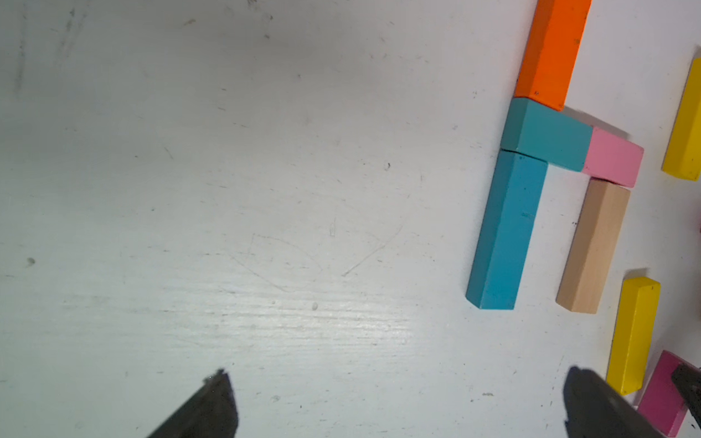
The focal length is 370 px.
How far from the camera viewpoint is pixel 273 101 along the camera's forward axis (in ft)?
0.55

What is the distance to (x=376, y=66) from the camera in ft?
0.58

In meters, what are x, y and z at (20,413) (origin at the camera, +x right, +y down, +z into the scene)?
(-0.124, 0.068, 0.172)

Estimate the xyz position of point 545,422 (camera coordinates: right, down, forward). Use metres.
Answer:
(0.151, 0.146, 0.283)

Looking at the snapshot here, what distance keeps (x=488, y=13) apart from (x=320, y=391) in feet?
0.70

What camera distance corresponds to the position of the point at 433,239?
0.21 metres

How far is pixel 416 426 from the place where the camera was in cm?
24.0

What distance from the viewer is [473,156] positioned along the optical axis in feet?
0.67

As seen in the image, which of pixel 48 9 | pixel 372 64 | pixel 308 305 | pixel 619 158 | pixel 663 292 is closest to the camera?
pixel 48 9

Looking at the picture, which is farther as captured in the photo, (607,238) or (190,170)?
(607,238)

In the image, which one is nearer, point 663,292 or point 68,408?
point 68,408

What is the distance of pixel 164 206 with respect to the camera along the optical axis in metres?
0.17

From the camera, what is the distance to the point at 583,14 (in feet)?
0.63

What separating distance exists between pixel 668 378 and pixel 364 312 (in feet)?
1.01

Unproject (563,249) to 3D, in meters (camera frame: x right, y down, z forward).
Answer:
(0.151, 0.020, 0.247)

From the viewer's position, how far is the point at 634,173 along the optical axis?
23.6 centimetres

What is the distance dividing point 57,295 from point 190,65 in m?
0.10

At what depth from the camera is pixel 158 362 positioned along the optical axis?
182mm

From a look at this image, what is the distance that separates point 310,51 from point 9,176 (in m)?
0.12

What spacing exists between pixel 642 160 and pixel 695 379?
19.6 centimetres

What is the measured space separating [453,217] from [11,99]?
0.19 m

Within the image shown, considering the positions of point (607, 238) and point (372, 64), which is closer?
point (372, 64)

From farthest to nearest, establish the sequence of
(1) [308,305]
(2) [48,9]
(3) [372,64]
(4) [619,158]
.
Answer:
(4) [619,158] > (1) [308,305] > (3) [372,64] > (2) [48,9]
